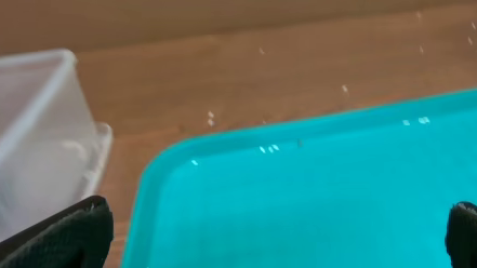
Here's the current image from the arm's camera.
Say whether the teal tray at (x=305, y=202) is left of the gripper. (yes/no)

No

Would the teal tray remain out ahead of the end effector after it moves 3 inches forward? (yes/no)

Yes

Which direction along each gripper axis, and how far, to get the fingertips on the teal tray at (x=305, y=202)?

0.8 inches to the right; 5.0 inches down; 5.5 inches forward

